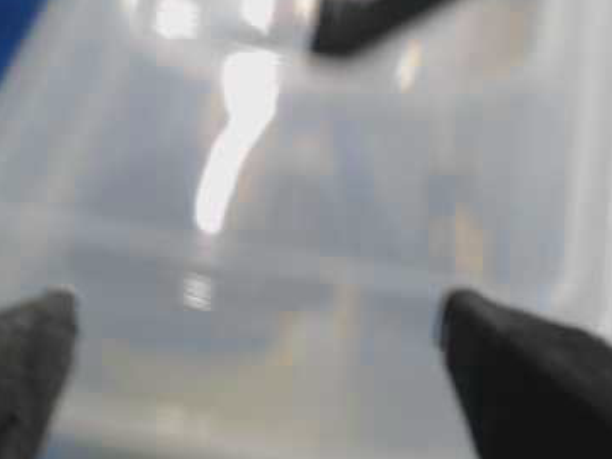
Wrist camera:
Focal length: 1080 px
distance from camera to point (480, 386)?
5.8 in.
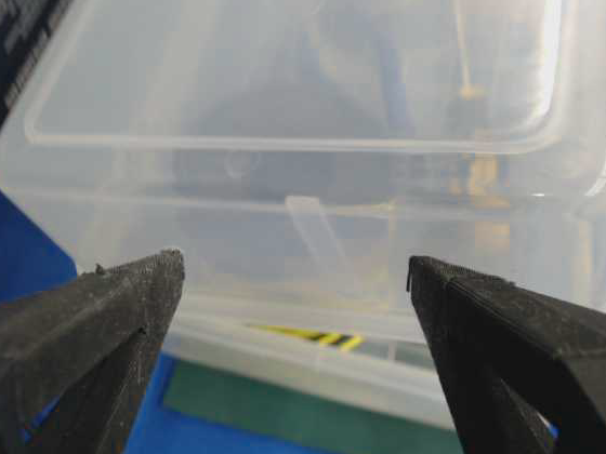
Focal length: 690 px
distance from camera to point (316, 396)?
11.9 in.
